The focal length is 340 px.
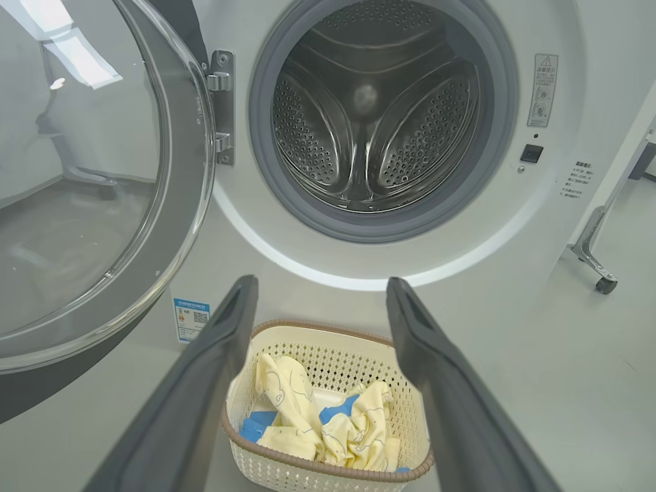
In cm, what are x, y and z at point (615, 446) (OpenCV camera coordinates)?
(52.7, 36.8, 61.2)

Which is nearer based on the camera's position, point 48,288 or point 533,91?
point 48,288

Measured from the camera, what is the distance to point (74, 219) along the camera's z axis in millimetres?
279

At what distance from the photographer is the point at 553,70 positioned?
1.224 ft

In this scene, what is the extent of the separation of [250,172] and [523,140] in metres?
0.353

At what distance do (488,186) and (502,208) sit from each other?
0.038 meters

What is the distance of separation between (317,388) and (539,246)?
16.70 inches

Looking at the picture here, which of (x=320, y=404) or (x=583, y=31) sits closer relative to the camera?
(x=583, y=31)

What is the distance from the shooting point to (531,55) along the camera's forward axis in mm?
368

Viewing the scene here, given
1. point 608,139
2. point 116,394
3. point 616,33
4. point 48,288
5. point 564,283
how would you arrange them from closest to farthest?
point 48,288, point 616,33, point 608,139, point 116,394, point 564,283

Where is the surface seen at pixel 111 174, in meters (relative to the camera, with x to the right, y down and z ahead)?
(-0.191, -0.063, 0.287)

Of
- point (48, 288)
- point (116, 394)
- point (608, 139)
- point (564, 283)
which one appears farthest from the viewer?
point (564, 283)

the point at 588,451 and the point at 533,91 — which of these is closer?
the point at 533,91

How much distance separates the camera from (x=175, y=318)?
59.8 cm

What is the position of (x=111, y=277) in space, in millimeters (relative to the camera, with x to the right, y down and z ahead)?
(-201, 30, 306)

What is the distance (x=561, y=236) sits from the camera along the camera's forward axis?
461mm

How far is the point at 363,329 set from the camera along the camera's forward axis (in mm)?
576

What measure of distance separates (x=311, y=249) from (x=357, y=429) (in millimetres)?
269

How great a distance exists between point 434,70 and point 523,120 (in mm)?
124

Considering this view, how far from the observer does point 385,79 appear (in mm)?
415

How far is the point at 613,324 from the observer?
3.079 feet

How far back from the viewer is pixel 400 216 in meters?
0.493

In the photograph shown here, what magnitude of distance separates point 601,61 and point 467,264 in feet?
0.934
